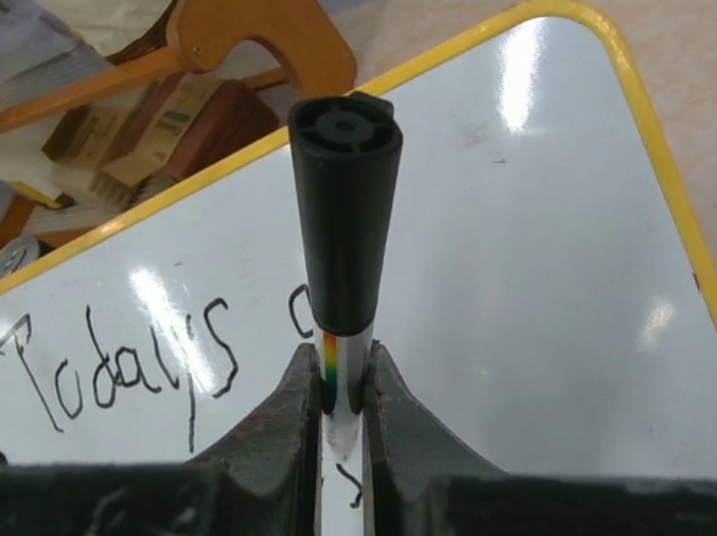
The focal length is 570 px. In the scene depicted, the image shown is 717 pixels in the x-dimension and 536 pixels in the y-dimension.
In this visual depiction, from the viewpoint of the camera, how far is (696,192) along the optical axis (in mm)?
327

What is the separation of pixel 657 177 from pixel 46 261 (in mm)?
241

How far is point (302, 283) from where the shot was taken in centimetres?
21.3

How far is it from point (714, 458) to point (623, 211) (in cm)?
8.8

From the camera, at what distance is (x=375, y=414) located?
3.68 inches

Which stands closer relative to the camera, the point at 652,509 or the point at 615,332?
the point at 652,509

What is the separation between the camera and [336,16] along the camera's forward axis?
611mm

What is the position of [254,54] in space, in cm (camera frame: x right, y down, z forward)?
(-11.1, -22.9, 60.7)

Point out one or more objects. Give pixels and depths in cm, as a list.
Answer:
- black-capped marker (346, 218): 7.0 cm

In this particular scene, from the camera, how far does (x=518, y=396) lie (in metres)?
0.201

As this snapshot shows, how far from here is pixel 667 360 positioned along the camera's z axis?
0.595ft

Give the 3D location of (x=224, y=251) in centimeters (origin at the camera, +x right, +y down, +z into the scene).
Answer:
(-5.2, -0.6, 22.0)

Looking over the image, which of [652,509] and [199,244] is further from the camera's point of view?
[199,244]

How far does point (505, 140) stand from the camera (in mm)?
183

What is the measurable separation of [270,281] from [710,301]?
15.0 centimetres

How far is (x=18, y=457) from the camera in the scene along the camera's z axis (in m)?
0.270

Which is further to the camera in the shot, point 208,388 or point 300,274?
point 208,388

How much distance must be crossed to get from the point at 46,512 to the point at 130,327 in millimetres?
221
